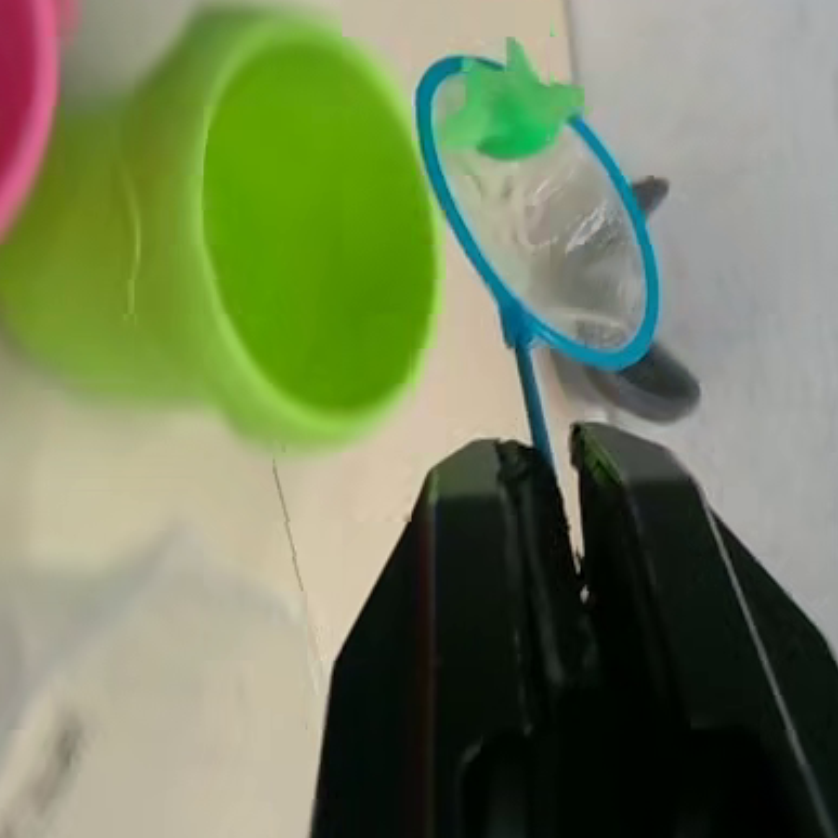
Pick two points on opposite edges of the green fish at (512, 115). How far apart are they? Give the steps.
Physical size ≈ 2.5 cm
Edge pixels: (462, 77), (550, 144)
Size in pixels = √((550 - 462)² + (144 - 77)²) = 111 px
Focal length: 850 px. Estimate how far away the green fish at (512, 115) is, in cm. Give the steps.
Distance from the camera = focal length · physical size / size in pixels = 850 · 2.5 / 111 = 19.1 cm
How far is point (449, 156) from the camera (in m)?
0.187
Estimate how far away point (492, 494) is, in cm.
7.5
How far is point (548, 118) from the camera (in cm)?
20.1
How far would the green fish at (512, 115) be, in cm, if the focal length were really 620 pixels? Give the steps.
Distance from the camera = focal length · physical size / size in pixels = 620 · 2.5 / 111 = 14.0 cm
